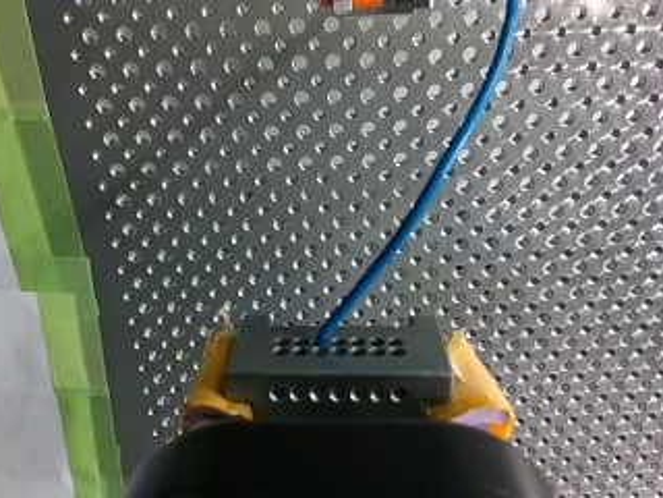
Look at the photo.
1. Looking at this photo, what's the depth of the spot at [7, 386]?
47.1 centimeters
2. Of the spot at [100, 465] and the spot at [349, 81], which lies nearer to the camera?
The spot at [349, 81]
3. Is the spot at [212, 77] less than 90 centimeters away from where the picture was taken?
Yes
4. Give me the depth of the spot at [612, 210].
40.7 centimeters
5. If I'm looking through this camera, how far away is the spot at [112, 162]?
39.6 centimeters
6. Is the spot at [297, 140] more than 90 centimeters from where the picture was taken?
No
